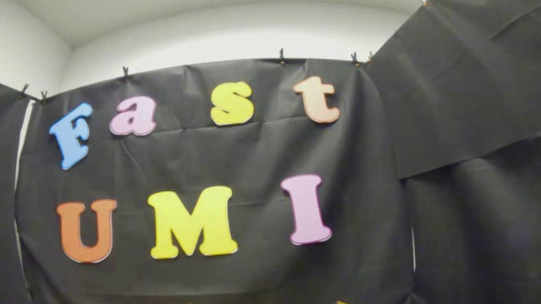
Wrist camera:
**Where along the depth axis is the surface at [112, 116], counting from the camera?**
119 centimetres.

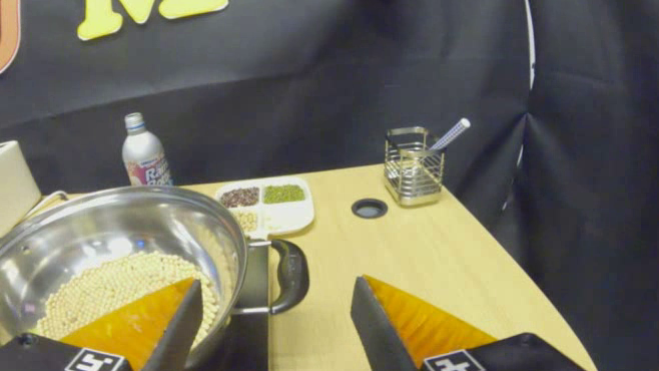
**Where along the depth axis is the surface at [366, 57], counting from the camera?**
64 centimetres.

